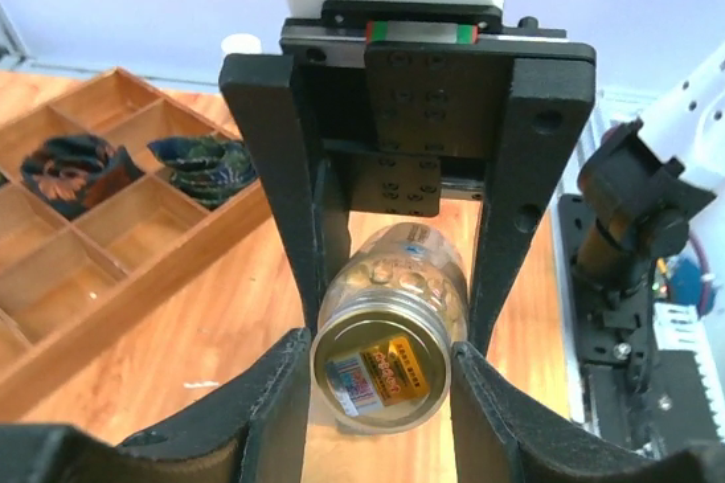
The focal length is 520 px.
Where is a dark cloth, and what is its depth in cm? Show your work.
Pixel: (76, 171)
Endpoints: (38, 195), (111, 146)
Apparent span = √((111 - 38)² + (195 - 146)²) = 88 px
True span ≈ 7.5 cm
Distance from the camera = focal length × true span / apparent span = 520 × 7.5 / 88 = 44.3 cm
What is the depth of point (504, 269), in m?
0.169
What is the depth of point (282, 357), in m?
0.120
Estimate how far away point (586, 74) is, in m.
0.128
